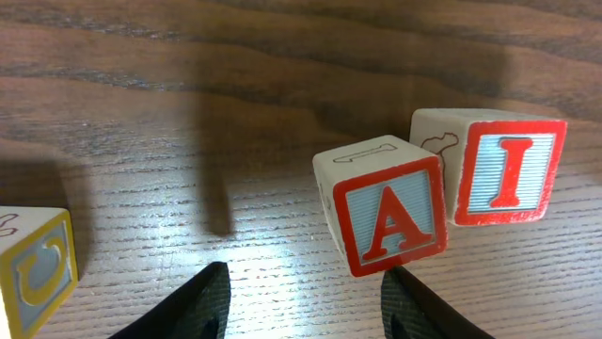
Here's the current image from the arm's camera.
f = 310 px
Of the cube at column 39, row 277 and the block at column 379, row 179, the fingers are closer to the block.
Pointing the fingers straight at the faint reddish drawing at column 9, row 217 calls for a shift of 3.3 inches left and 0.8 inches up.
